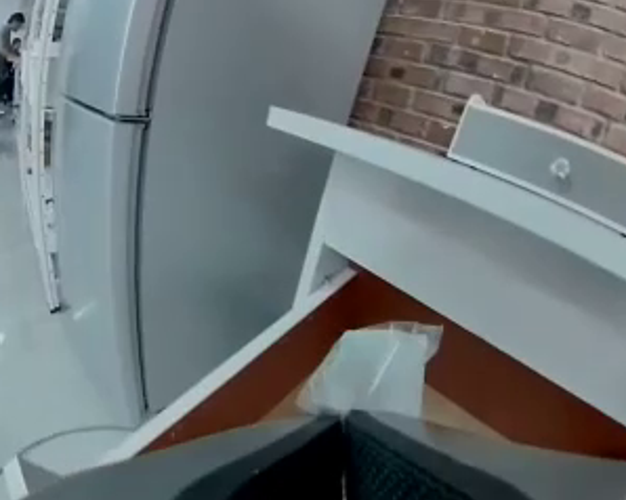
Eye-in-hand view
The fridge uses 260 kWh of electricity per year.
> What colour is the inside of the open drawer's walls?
Reddish brown
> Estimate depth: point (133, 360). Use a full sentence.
Seen from the camera, point (133, 360) lies at a depth of 0.586 m.
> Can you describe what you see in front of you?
An open drawer with a clear-and-whitish plastic-wrapped item in it is just ahead of my dark gripper. A tall fridge stands to the left of the drawer unit, and a brick-patterned wall is behind. Farther off at the left edge, a person can be seen in the background.
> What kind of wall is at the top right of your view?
It is a brick wall, or a wall with a brick pattern.
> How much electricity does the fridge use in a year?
The fridge uses 260 kWh of electricity per year.
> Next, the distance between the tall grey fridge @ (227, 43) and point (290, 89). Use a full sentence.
Taking depth into account, the tall grey fridge @ (227, 43) and point (290, 89) are 0.167 m apart.
